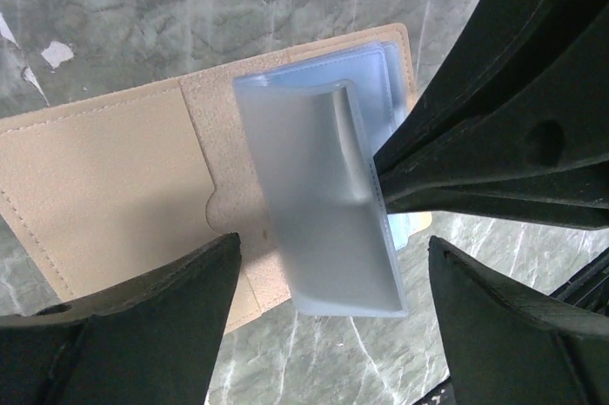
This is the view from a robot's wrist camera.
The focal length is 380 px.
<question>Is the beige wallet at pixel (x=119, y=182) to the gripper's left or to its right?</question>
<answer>Left.</answer>
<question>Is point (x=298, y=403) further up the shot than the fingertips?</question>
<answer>No.</answer>
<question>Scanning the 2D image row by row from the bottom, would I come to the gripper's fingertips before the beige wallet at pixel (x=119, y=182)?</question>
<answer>Yes.</answer>
